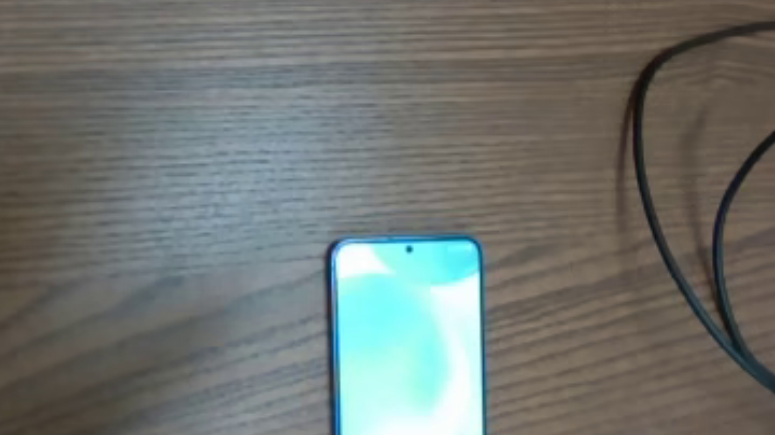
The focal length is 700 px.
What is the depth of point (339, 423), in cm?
32.4
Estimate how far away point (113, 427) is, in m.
0.31
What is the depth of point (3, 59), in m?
0.29
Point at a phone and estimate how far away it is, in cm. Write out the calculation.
Pixel: (405, 281)
Endpoints: (333, 408), (482, 403)
Size in the image = sqrt((482 - 333)**2 + (408 - 403)**2) = 149 px
True size ~ 7.4 cm
Depth = focal length * true size / size in the image = 700 * 7.4 / 149 = 34.8 cm
